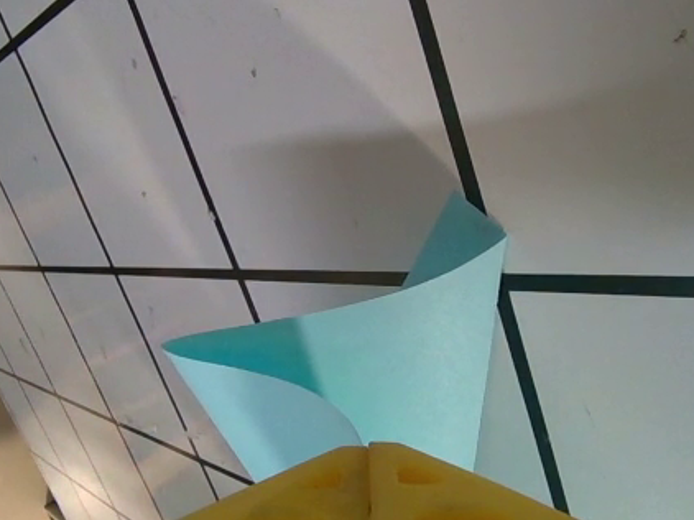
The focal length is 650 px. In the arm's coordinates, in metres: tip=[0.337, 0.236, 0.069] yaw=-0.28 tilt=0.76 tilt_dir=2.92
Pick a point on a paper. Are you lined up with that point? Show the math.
Paper: at (388, 369)
Where the gripper would land if it went straight down: (560, 310)
Gap right in the picture ≈ -0.018 m
Gap up in the picture ≈ -0.006 m
Picture right, in the arm's axes = (cos(yaw), sin(yaw)) = (cos(-0.28), sin(-0.28)) = (0.961, -0.276)
Picture up, in the arm's axes = (-sin(yaw), cos(yaw)) = (0.276, 0.961)
Move = gap right · picture right + gap up · picture up = -0.018 · (0.961, -0.276) + (-0.006) · (0.276, 0.961) = (-0.019, -0.001) m
New position = tip + move = (0.337, 0.236) + (-0.019, -0.001) = (0.318, 0.235) m
Length of the move = √((-0.019)² + (-0.001)²) = 0.019 m
Lined up (within 0.02 m)? 0.019 < 0.02, so yes
